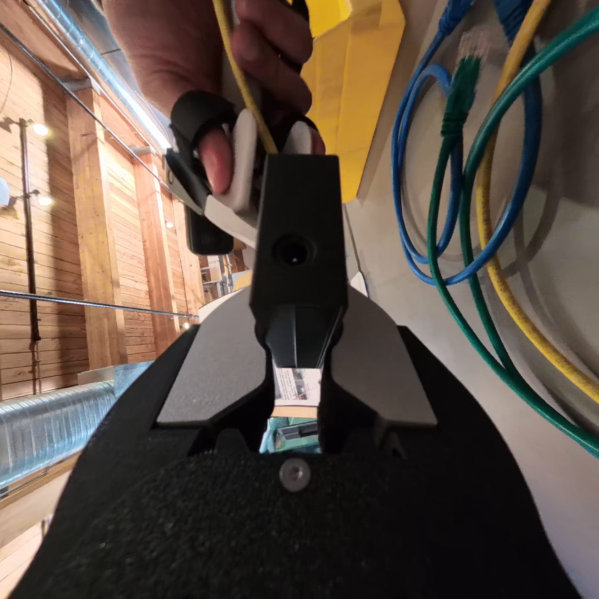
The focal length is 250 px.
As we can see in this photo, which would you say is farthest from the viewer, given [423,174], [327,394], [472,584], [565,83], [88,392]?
[88,392]

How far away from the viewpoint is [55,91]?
129.74 inches

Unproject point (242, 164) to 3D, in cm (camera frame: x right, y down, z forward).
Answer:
(-2.8, -6.6, 12.4)

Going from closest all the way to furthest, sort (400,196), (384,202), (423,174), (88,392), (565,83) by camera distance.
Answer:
(565,83) → (423,174) → (400,196) → (384,202) → (88,392)

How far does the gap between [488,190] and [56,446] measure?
247.2cm

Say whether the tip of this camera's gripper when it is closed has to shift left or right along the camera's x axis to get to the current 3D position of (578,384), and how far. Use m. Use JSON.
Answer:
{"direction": "right", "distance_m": 0.132}

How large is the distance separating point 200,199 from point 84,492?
0.136m

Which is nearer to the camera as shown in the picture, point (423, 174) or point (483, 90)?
point (483, 90)

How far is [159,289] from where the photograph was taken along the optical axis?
4.313 m

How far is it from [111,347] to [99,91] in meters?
3.683

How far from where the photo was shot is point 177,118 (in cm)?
12.3

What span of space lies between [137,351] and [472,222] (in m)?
4.459

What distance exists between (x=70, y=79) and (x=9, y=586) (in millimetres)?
5422

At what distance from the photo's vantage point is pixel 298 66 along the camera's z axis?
15.5 centimetres

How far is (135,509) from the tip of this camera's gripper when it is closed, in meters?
0.113

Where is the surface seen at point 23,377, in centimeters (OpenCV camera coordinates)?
(-248.9, 69.9, 226.4)

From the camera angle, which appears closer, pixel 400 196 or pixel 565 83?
pixel 565 83

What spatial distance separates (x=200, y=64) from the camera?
137 millimetres

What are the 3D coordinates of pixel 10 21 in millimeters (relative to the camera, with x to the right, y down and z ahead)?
(-3103, -2986, 2695)

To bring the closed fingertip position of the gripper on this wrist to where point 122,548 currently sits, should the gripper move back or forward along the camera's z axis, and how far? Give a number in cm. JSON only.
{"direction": "back", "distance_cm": 10.3}

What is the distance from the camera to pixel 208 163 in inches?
4.97

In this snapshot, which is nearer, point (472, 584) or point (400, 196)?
point (472, 584)

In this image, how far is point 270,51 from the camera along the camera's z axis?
13.3cm

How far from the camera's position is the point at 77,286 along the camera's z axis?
300.4 centimetres

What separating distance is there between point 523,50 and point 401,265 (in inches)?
8.82

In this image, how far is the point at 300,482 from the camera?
0.165ft

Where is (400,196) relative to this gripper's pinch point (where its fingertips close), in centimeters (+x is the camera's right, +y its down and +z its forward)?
(10.8, -9.9, 12.2)
